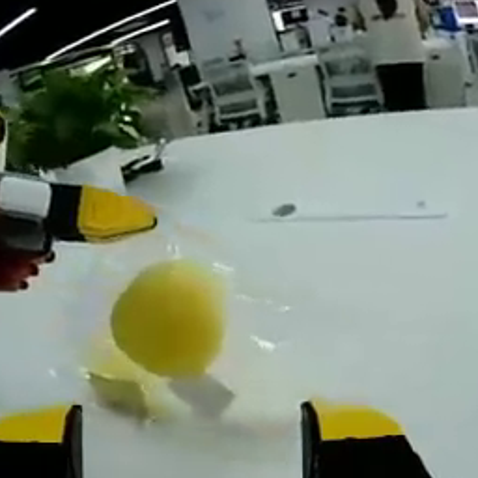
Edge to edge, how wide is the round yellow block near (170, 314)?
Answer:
approximately 7.6 centimetres
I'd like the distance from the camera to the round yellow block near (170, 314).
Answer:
approximately 24.6 centimetres
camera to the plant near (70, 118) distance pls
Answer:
approximately 75.4 centimetres
